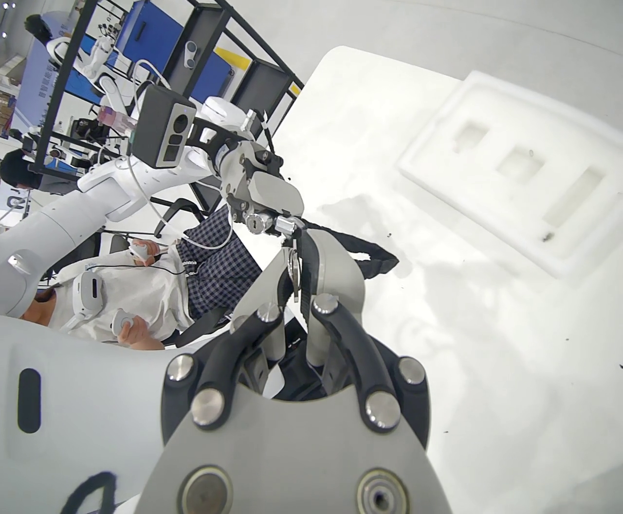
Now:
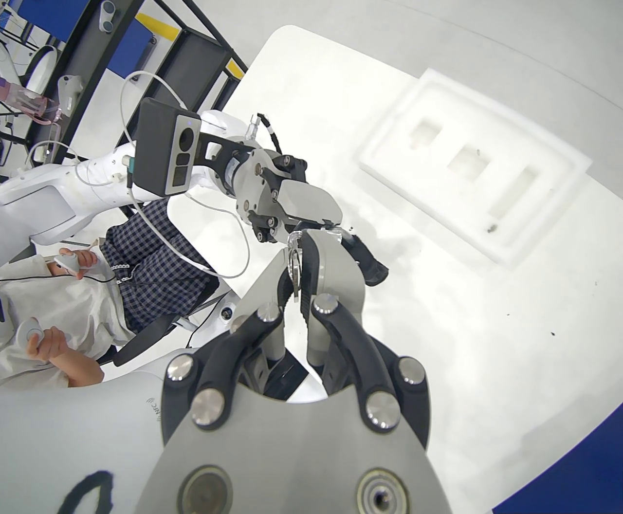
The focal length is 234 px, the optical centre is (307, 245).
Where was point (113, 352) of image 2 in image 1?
[176, 335]
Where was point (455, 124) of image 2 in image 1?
[504, 124]
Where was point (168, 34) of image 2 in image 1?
[243, 65]
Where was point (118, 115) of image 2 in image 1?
hidden
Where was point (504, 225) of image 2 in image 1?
[563, 233]
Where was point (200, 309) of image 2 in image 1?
hidden
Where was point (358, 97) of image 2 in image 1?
[402, 106]
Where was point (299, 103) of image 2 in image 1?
[345, 116]
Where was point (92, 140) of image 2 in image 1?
hidden
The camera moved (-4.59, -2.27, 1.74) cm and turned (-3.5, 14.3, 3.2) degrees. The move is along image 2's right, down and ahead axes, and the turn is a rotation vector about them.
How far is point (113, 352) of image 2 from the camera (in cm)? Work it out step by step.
Match in image 1: (176, 335)
Lens distortion: too large to triangulate
Estimated depth ~ 76.0 cm
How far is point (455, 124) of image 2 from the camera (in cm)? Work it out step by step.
Match in image 1: (504, 124)
Lens distortion: too large to triangulate
Estimated depth ~ 39.3 cm
